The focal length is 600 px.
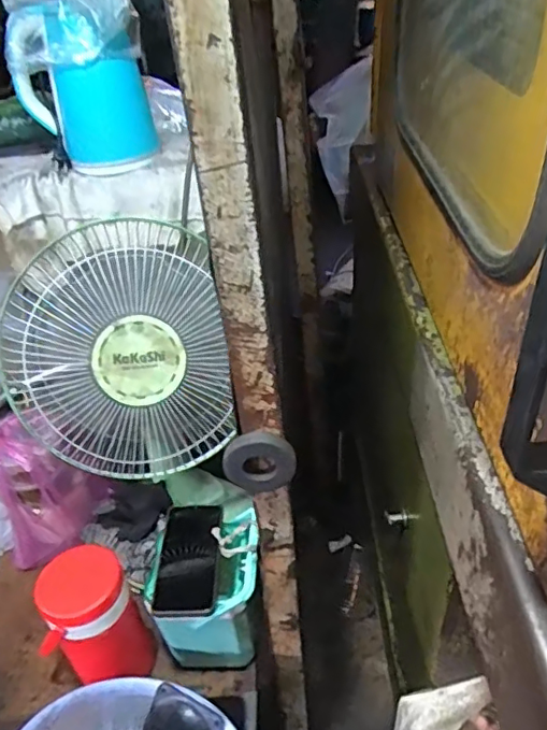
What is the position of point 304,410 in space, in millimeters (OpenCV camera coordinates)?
(70, 102, 1358)

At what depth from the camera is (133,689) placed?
28.46 inches

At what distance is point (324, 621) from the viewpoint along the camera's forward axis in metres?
1.328

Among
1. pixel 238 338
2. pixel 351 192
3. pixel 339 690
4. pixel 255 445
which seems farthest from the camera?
pixel 351 192

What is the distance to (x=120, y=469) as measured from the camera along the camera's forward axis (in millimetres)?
817

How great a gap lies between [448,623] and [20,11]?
3.606 ft

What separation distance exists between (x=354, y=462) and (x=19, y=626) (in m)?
0.809

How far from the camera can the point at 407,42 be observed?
857 millimetres

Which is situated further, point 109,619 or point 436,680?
point 436,680

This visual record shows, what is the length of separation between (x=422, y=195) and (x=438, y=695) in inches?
27.07

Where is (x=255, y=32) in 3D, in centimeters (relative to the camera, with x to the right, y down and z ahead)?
(-2.8, -51.6, 94.5)

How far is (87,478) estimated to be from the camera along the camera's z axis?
3.252 ft

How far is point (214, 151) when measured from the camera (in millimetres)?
416

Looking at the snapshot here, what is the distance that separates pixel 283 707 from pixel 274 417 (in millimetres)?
559

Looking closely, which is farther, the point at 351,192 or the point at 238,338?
the point at 351,192

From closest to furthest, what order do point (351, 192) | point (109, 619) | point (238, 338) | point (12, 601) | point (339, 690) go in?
point (238, 338)
point (109, 619)
point (12, 601)
point (339, 690)
point (351, 192)

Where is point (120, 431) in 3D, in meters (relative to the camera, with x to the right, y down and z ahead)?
(-0.195, 0.085, 0.772)

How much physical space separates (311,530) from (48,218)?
3.011 ft

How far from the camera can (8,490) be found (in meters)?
0.922

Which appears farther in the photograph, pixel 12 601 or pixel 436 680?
pixel 12 601

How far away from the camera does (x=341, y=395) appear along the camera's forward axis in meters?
1.615

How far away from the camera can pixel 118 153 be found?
1036mm

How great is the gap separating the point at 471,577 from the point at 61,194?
87.0cm
